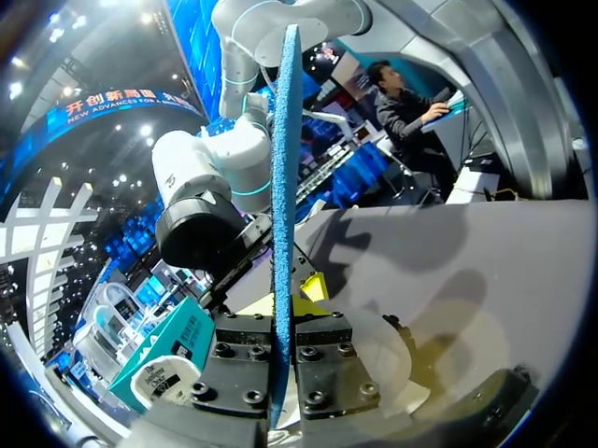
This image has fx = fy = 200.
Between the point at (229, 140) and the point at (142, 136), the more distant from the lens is the point at (142, 136).
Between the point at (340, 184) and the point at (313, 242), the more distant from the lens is the point at (340, 184).
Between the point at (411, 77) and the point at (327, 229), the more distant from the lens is the point at (411, 77).
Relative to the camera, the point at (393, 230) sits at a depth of 34 cm.
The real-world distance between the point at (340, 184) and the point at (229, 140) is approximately 232 cm.
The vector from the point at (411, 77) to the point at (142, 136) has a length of 556 cm.
